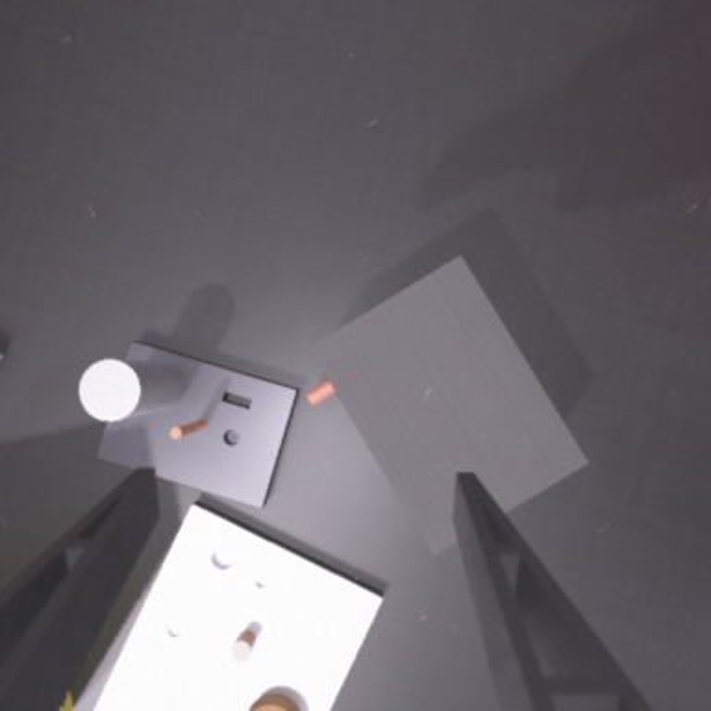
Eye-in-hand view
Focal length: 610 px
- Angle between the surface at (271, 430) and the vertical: 90 degrees
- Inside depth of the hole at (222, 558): 0.6 cm
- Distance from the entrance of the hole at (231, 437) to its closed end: 0.9 cm
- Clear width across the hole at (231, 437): 0.9 cm
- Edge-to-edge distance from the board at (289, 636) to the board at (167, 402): 0.9 cm
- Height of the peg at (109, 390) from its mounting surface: 6.5 cm
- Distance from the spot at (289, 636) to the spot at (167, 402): 14.1 cm
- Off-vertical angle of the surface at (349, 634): 90 degrees
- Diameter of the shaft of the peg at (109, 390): 2.6 cm
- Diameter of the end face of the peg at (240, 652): 1.1 cm
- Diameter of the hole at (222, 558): 1.3 cm
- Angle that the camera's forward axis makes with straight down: 2 degrees
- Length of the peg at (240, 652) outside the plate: 1.4 cm
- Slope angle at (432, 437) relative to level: 0 degrees
